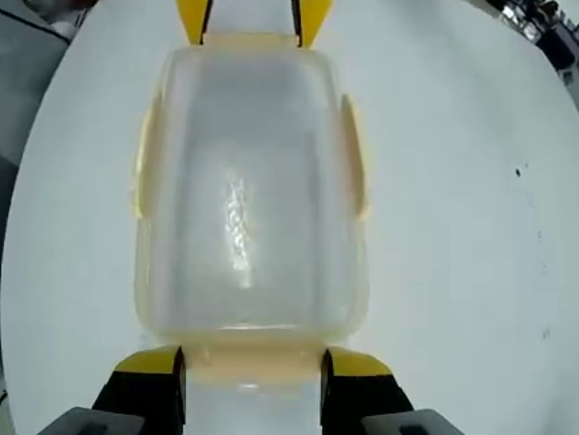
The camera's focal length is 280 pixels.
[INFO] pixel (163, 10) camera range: 11 inches
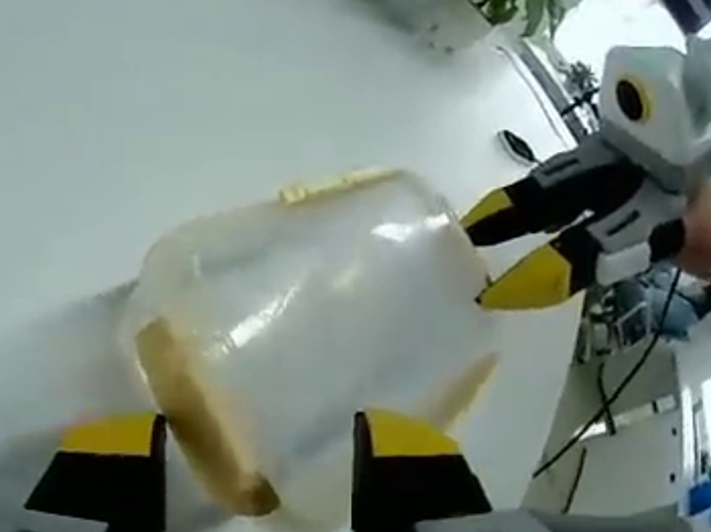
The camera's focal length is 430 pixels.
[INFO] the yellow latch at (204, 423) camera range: 4 inches
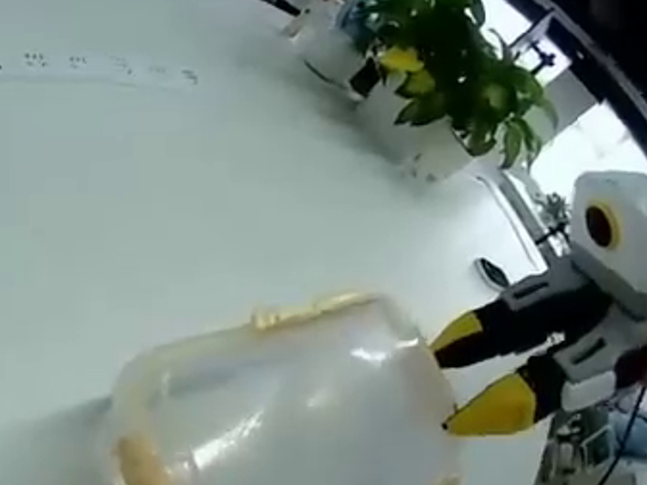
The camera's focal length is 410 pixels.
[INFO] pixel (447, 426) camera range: 7 inches
